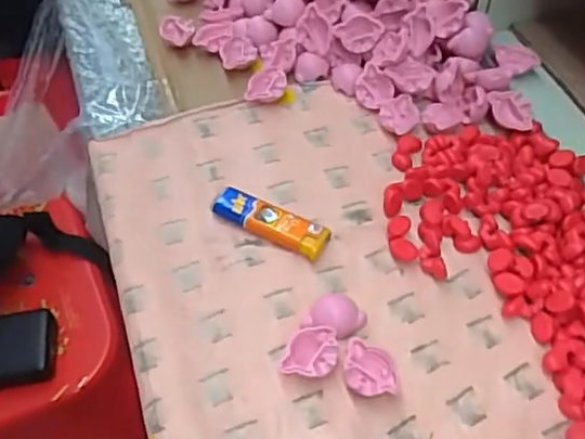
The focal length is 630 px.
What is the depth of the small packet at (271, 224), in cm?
40.4
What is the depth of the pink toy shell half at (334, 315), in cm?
36.8
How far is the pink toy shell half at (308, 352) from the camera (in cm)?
35.2
